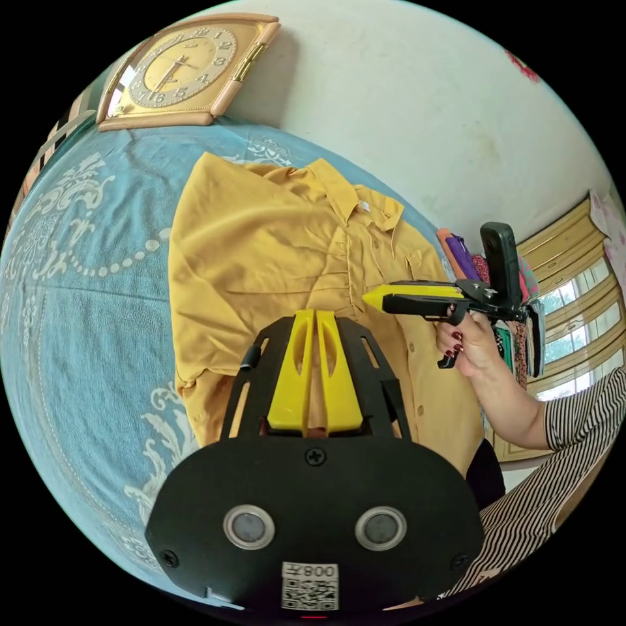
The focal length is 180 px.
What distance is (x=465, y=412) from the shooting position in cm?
37.7

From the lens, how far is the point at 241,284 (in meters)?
0.181

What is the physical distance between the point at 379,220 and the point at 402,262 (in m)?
0.126

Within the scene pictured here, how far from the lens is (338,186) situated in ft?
1.046

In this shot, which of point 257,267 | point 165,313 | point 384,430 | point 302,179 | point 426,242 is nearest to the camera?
point 384,430

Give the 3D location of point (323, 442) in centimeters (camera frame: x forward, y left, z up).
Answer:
(5.1, -0.3, -4.0)

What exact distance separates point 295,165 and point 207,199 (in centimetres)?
27.1

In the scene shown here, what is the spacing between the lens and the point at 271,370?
80 mm

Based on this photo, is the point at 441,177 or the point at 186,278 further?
the point at 441,177

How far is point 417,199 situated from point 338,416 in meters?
1.014

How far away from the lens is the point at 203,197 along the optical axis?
0.574ft

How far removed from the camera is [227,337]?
0.149 meters

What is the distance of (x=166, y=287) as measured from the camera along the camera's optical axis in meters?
0.148

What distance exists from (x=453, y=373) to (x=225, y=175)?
0.637 metres

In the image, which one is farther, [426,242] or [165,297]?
[426,242]

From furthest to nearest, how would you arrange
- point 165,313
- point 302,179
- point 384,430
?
point 302,179 > point 165,313 > point 384,430

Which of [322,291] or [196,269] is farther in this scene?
[322,291]

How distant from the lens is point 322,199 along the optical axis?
1.040 ft

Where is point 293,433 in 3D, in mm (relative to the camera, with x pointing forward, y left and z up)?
(60, 8, -43)

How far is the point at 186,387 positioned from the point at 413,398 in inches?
13.06

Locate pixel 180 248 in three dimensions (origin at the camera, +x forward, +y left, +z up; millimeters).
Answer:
(153, 140, 73)

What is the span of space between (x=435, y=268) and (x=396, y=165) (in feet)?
1.492

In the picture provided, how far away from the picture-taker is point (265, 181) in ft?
0.758
